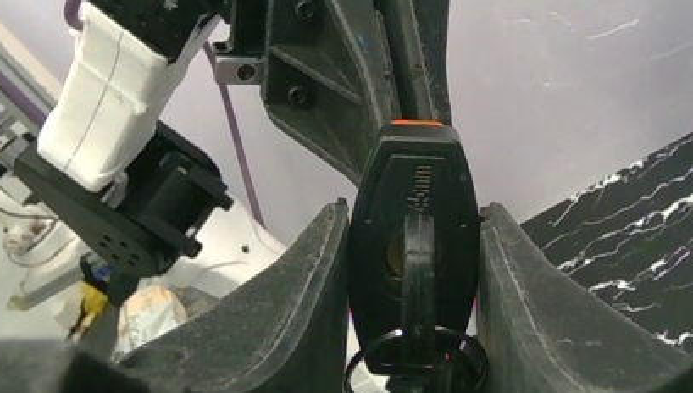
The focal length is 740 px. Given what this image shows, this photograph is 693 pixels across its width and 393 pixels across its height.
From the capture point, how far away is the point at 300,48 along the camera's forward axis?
0.776 ft

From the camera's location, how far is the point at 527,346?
80mm

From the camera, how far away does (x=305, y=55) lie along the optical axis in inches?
9.22

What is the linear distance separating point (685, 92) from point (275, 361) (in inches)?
33.37

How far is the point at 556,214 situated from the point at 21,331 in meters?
2.61

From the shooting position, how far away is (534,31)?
0.78 m

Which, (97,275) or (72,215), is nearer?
(72,215)

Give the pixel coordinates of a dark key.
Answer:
[419,270]

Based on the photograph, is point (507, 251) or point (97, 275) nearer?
point (507, 251)

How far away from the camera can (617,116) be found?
0.83m

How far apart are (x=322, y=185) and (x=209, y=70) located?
194mm

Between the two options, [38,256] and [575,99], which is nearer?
[575,99]

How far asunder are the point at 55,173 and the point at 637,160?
24.10 inches

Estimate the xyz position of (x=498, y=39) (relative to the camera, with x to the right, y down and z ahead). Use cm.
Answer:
(16.8, -17.2, 78.5)

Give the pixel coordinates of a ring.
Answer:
(415,359)

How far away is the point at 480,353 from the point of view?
13.2 centimetres

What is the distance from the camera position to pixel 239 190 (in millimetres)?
907

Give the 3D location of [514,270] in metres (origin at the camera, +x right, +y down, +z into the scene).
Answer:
(0.024, 0.010, 0.105)

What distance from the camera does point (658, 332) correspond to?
64.9 centimetres
